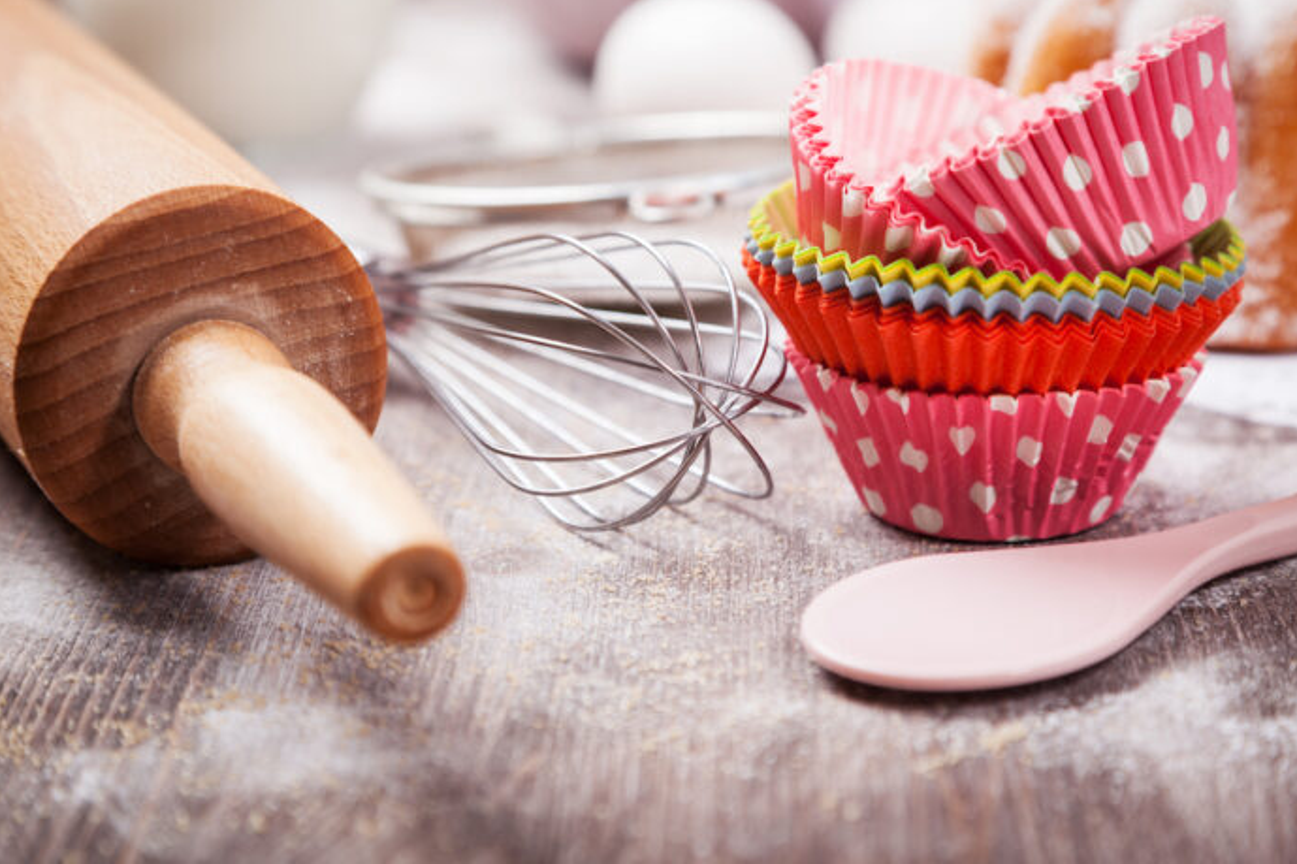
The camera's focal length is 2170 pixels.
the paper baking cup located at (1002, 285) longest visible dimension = 2.6 in
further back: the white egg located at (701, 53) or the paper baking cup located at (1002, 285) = the white egg
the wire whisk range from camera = 15.6 in
